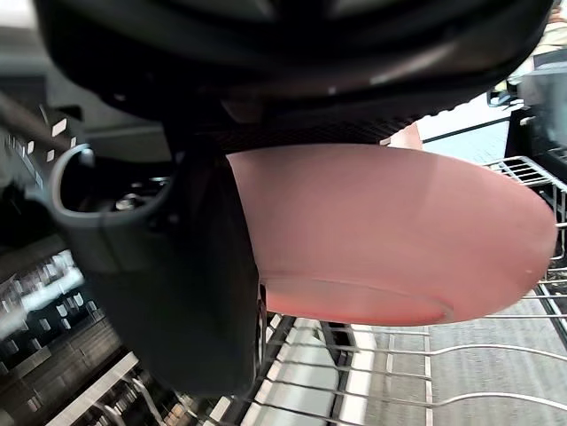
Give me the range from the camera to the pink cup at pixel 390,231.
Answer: Depth: 8.9 centimetres.
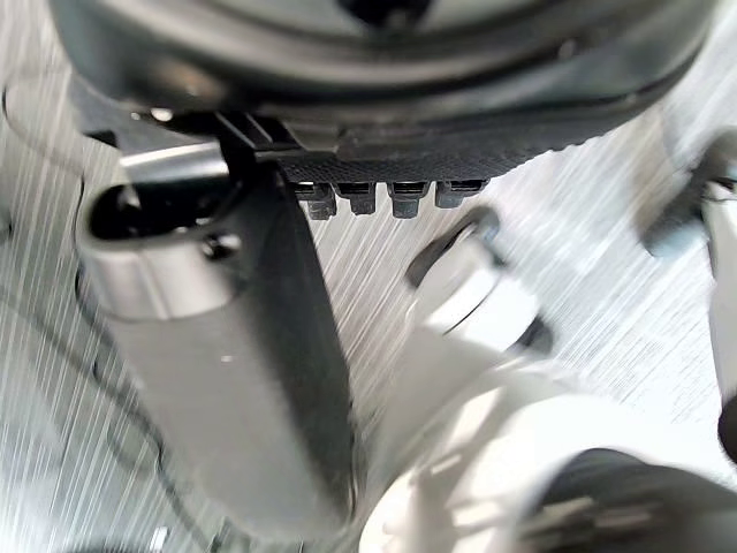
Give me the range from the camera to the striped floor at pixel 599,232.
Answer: Depth: 55.3 centimetres.
